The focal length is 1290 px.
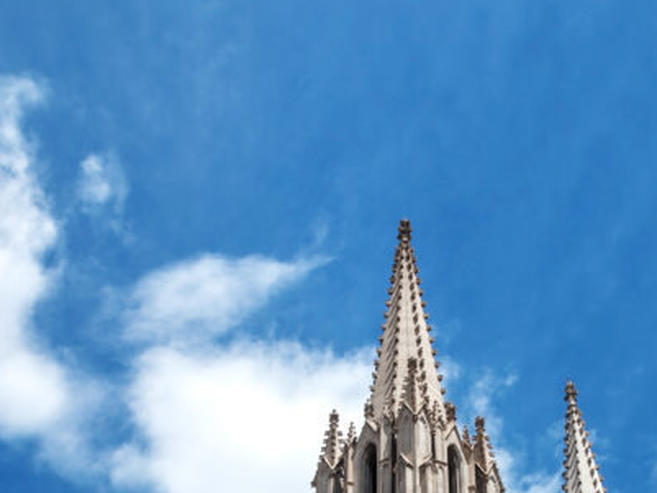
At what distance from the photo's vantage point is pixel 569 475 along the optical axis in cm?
5174

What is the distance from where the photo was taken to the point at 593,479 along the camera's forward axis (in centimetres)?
5055

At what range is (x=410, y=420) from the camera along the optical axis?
138ft

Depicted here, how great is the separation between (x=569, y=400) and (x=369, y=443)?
15.2 m

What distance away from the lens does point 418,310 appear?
48.2 m

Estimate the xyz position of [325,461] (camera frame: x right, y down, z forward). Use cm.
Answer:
(-11, 729, 4410)

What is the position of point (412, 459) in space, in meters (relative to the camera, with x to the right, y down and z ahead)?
(2.61, 6.66, 40.60)

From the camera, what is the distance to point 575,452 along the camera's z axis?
171 ft

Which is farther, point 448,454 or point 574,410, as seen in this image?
point 574,410

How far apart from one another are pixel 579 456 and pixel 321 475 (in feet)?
42.3

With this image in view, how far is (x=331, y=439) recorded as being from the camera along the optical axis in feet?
147

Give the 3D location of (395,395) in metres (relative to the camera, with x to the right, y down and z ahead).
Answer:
(2.27, 5.05, 43.88)

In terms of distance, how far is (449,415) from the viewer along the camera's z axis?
44199 mm

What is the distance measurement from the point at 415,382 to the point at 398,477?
4.23 meters

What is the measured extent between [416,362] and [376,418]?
259 centimetres

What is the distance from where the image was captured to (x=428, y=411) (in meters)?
42.6

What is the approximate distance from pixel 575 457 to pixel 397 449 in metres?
13.0

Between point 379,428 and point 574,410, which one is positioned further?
point 574,410

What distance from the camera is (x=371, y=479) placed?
42406 mm

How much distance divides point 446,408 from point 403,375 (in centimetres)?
184

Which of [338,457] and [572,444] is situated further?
[572,444]
